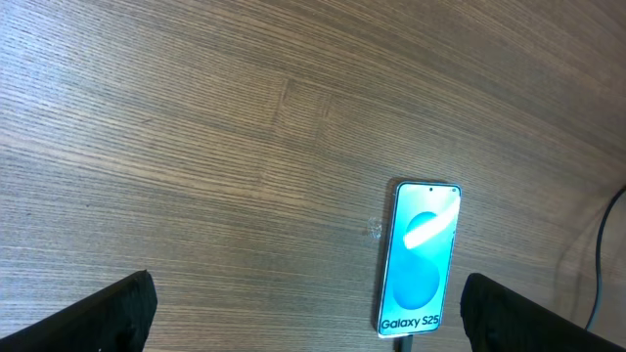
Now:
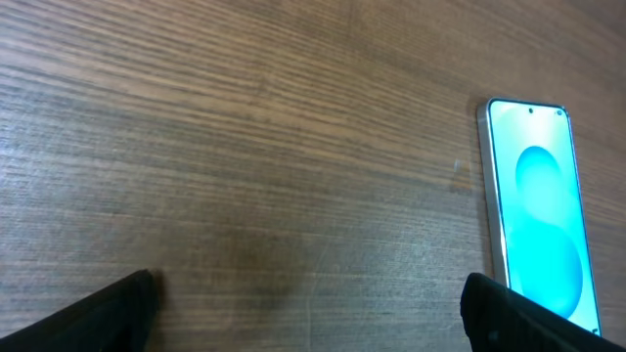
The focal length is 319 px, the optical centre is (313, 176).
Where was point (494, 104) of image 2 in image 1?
[403, 186]
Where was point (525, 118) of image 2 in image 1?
[425, 194]
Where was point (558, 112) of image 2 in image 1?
[453, 190]
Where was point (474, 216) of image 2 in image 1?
[375, 248]
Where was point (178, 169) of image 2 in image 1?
[214, 222]
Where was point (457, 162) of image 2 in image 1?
[371, 218]
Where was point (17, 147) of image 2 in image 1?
[149, 212]
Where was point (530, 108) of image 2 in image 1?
[431, 187]
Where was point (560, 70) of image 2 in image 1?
[475, 153]
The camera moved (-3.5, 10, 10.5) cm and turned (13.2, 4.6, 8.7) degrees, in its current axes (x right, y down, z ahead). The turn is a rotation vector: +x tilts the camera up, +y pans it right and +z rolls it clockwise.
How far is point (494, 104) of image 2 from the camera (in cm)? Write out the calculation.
In image 1: (403, 186)
Lens distortion: small
Corrected for the turn = (403, 186) rotated by (-13.2, -4.6, -8.7) degrees = (384, 248)
Parallax in y = 248 - 104 = 144 px
Pixels from centre = 248 - 176 = 72 px
Depth = (focal length · move down - pixels from centre · move ahead) / parallax = (319 · 10 - 72 · 10.5) / 144 = (3190 - 756) / 144 = 2434 / 144 = 16.9 cm
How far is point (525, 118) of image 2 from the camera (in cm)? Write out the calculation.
In image 1: (425, 194)
Lens distortion: small
Corrected for the turn = (425, 194) rotated by (-13.2, -4.6, -8.7) degrees = (407, 253)
Parallax in y = 253 - 118 = 135 px
Pixels from centre = 253 - 176 = 77 px
Depth = (focal length · move down - pixels from centre · move ahead) / parallax = (319 · 10 - 77 · 10.5) / 135 = (3190 - 808.5) / 135 = 2381.5 / 135 = 17.6 cm
